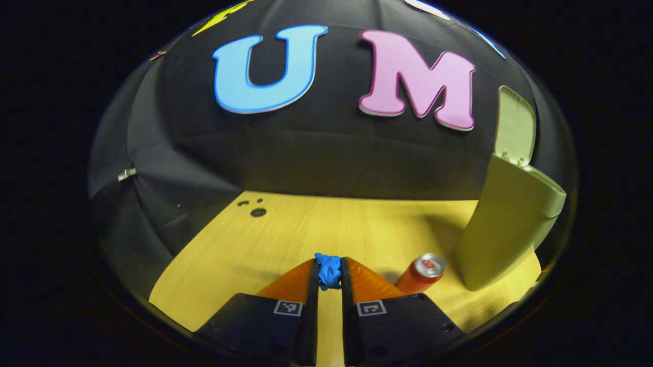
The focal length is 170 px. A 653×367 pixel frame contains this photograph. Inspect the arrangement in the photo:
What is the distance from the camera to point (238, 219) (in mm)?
453

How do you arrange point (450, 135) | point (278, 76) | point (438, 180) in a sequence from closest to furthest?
1. point (278, 76)
2. point (450, 135)
3. point (438, 180)

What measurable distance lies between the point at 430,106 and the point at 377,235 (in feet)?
1.372

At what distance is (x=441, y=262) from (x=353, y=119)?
394mm

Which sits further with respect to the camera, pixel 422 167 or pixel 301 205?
pixel 301 205

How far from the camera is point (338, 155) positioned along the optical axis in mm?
442

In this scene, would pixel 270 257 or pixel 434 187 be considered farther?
pixel 434 187

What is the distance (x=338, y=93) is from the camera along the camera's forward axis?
1.114 ft

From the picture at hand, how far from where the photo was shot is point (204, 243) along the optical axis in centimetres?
33.2

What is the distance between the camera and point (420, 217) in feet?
1.573

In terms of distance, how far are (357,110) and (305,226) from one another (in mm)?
373

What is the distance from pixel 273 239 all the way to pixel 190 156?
1.590 ft

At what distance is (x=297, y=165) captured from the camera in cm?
47.7

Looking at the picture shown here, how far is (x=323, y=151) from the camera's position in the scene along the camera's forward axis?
43.9 cm

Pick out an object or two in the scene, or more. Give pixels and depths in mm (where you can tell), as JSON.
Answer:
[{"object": "bin", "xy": [502, 224]}, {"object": "red pop can", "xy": [421, 273], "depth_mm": 177}, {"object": "small blue crumpled paper", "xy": [329, 270], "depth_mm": 116}, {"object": "wooden desktop", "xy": [285, 229], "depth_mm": 429}]

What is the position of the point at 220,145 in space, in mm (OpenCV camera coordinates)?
(-356, -155, 434)

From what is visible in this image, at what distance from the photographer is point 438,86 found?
10.93 inches

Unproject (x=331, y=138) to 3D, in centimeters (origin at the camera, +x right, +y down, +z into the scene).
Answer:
(0.2, -14.5, 41.3)
